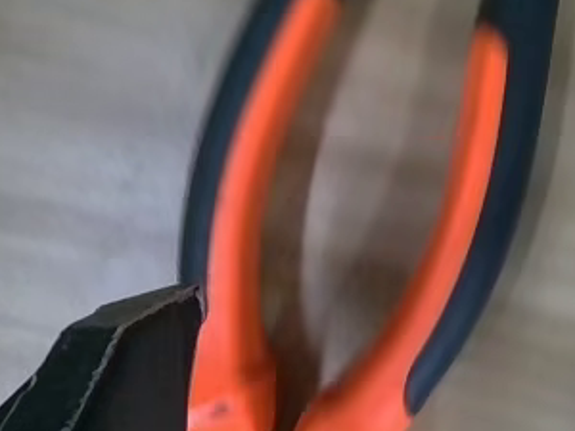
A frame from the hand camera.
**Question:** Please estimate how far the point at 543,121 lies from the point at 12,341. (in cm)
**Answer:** About 11.3 cm

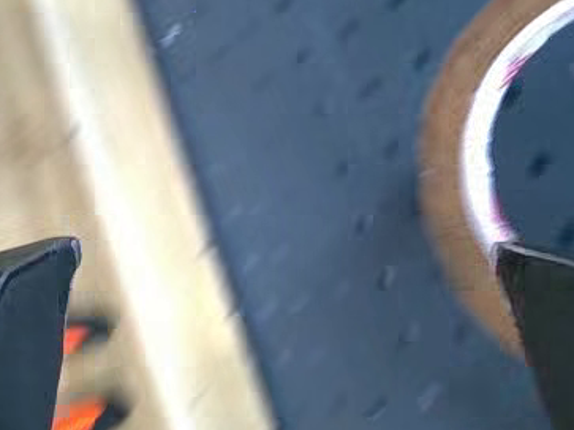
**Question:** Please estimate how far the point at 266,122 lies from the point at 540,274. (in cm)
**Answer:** About 18.0 cm

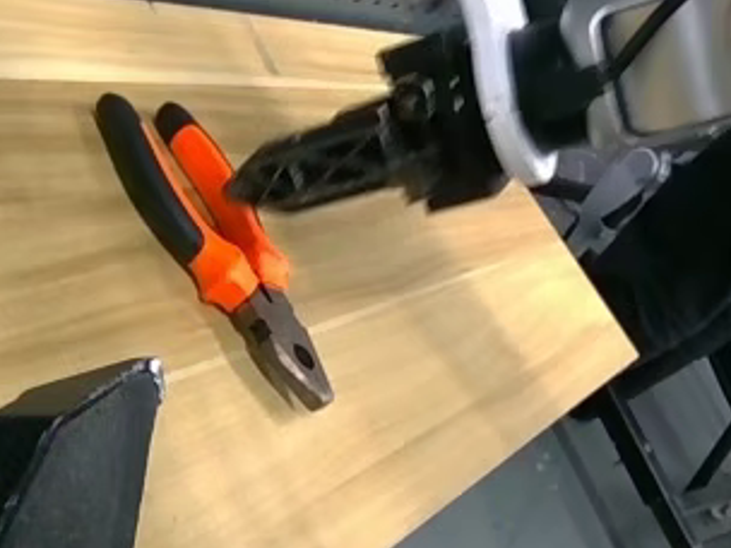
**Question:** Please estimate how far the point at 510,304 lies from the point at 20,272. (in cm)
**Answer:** About 31.5 cm

